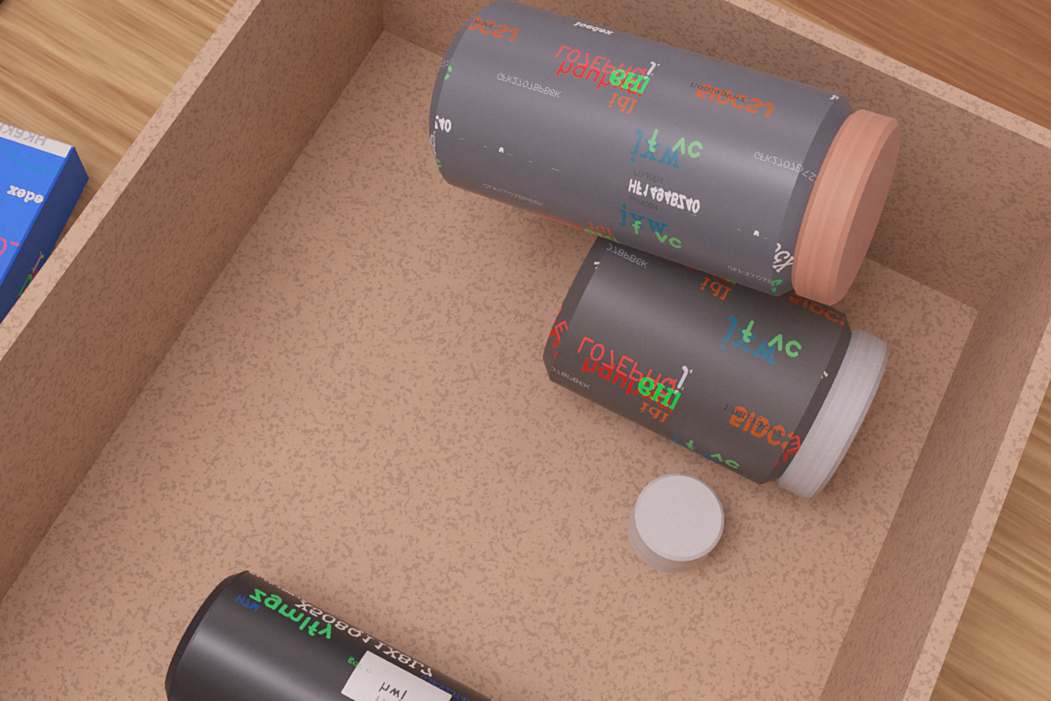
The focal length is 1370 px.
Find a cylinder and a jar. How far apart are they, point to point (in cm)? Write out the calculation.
Cylinder: at (675, 523), depth: about 51.2 cm
Jar: at (663, 149), depth: about 44.4 cm
Offset across the image: about 13.0 cm
Depth offset = 51.2 - 44.4 = 6.8 cm
Straight-line distance = sqrt(offset across the image^2 + depth offset^2) = sqrt(13.0^2 + 6.8^2) = 14.7 cm
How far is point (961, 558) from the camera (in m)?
0.42
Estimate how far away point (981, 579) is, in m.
0.54
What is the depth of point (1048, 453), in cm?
56.0
